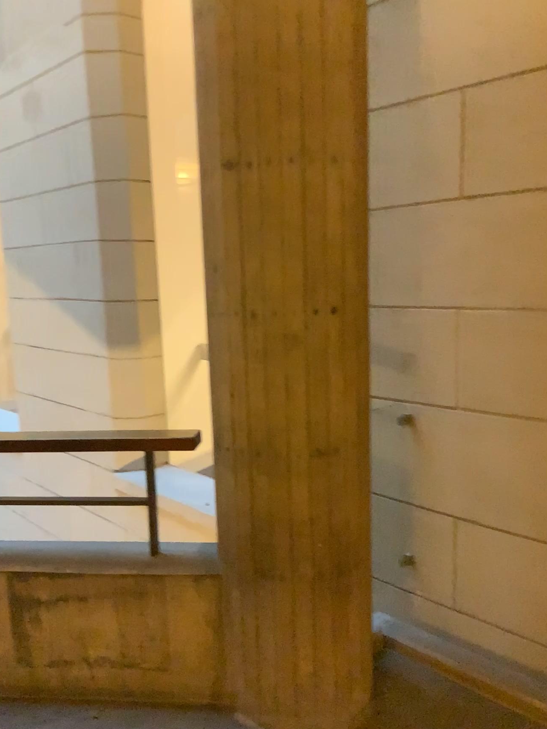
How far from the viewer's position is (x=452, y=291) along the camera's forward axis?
100 inches

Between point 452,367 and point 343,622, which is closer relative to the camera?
point 343,622

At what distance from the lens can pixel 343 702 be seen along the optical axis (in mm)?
2178

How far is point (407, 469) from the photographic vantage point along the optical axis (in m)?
2.82

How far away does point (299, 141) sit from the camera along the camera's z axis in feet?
6.24

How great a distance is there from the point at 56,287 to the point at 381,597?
327 centimetres

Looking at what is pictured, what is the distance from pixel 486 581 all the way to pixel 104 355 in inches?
115

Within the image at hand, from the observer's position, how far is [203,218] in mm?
2091

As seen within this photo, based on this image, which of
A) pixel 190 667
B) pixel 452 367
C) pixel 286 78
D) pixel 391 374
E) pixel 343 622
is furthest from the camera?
pixel 391 374

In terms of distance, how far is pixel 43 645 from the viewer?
2.38 m

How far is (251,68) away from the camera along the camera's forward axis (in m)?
1.88

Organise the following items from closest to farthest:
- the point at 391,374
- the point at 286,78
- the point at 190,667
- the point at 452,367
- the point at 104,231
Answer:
the point at 286,78, the point at 190,667, the point at 452,367, the point at 391,374, the point at 104,231

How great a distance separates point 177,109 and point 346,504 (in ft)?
11.1

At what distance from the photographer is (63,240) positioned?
482 cm

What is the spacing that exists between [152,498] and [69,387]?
8.05ft

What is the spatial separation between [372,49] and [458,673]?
232cm

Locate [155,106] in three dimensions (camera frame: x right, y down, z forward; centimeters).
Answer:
(-80, -174, 457)

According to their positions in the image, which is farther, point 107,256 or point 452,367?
point 107,256

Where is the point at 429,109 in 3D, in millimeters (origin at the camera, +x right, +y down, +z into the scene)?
(576, -941, 2521)

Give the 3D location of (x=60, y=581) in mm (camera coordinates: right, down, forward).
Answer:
(-746, 758, 2338)

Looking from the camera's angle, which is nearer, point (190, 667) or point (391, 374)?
point (190, 667)

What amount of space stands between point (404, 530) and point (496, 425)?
26.6 inches

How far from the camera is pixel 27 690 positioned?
2411mm
